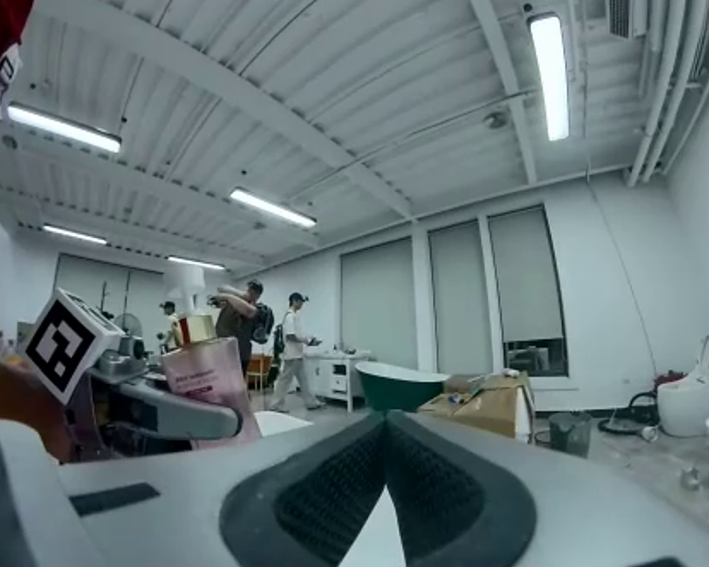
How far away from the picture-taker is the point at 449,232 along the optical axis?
367.1 cm

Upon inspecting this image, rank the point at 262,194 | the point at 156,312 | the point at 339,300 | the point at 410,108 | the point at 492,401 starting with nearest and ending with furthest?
1. the point at 492,401
2. the point at 410,108
3. the point at 262,194
4. the point at 339,300
5. the point at 156,312

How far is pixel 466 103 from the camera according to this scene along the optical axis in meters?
1.92

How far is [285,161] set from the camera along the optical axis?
9.425 feet

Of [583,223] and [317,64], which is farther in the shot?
[583,223]

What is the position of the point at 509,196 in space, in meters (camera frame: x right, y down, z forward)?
(2.121, -1.229, 3.114)

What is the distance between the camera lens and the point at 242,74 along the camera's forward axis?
1722 mm

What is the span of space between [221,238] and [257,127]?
11.169 ft

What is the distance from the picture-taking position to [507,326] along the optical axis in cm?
295.9

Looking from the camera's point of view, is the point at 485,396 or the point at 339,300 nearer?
the point at 485,396

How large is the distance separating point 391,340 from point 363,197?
219.0 centimetres

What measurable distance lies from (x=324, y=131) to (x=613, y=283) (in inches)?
140.18

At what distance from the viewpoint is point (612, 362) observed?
197.1 cm

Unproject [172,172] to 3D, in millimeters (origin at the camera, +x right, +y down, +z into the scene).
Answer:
(-2355, -1407, 2873)

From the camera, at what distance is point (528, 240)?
2.93 metres

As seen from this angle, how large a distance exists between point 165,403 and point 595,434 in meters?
3.02

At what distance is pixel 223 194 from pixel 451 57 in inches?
130.35

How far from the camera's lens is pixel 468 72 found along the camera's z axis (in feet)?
5.29

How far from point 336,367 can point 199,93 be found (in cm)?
375.2

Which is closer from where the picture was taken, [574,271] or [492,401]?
[492,401]

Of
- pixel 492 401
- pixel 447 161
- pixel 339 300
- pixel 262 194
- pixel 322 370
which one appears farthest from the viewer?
pixel 339 300

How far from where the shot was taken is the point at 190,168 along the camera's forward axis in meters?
2.88

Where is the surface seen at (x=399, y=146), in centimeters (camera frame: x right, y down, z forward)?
(46.2, -147.3, 256.2)
